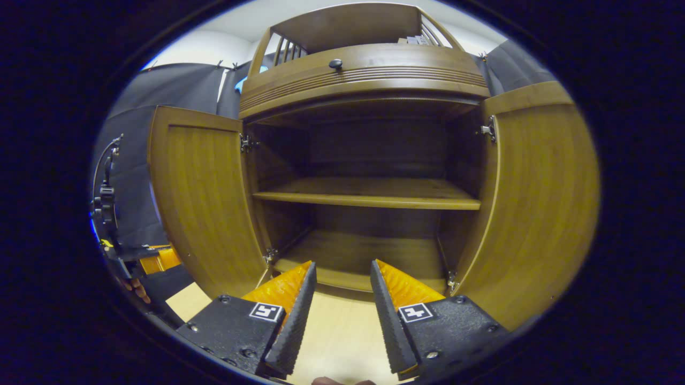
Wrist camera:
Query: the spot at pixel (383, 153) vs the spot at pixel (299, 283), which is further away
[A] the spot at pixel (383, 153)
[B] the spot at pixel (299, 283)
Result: A
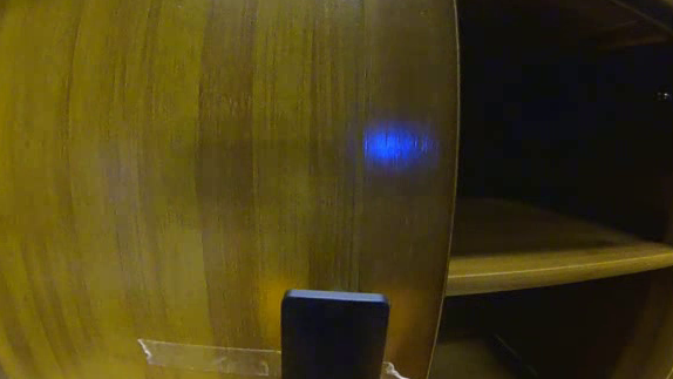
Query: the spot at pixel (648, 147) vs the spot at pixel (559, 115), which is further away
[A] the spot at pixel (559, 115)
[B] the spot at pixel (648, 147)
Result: A
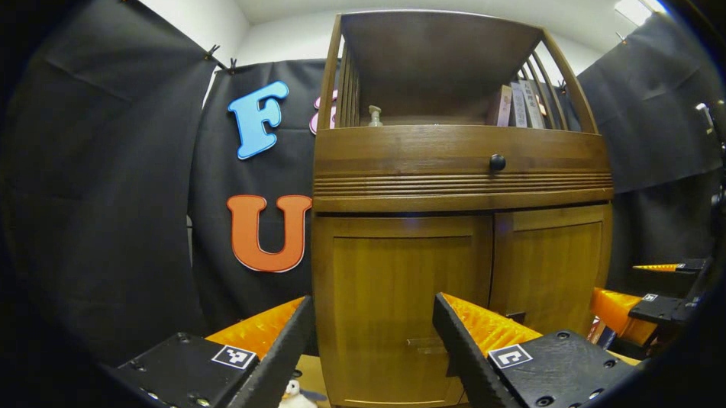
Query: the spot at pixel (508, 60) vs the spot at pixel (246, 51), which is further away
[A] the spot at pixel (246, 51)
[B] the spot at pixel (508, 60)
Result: A
